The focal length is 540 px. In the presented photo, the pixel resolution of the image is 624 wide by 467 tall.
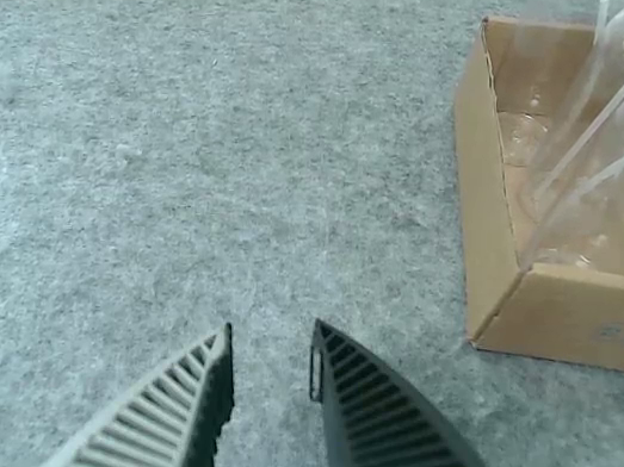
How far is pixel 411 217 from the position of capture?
0.250m

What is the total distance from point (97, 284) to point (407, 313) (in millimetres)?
123

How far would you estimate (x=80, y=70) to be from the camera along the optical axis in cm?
28.3

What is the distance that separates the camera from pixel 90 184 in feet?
0.770

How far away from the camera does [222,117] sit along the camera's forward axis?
0.895ft

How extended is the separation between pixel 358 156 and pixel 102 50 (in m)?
0.155

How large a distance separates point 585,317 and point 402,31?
22.8cm

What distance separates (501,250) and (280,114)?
0.137m

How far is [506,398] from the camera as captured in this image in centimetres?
20.2

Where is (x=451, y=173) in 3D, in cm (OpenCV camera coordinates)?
(6.8, -2.9, 27.1)

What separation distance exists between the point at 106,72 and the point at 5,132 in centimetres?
6.2

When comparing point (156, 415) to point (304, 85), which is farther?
point (304, 85)

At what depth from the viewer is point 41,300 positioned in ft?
0.650

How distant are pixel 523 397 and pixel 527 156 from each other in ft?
0.446

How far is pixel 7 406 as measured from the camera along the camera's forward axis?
0.176m

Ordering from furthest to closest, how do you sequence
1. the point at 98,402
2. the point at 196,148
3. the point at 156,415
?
the point at 196,148 > the point at 98,402 > the point at 156,415

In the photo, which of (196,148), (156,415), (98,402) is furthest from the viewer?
(196,148)

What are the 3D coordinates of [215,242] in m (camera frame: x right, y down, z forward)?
(-0.041, 0.004, 0.225)

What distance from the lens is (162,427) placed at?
0.321ft

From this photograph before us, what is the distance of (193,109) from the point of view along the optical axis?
0.273 metres

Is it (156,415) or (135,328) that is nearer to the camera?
(156,415)

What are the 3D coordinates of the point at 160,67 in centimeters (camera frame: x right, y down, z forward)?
(-8.2, -9.0, 29.2)

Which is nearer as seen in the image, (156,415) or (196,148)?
(156,415)
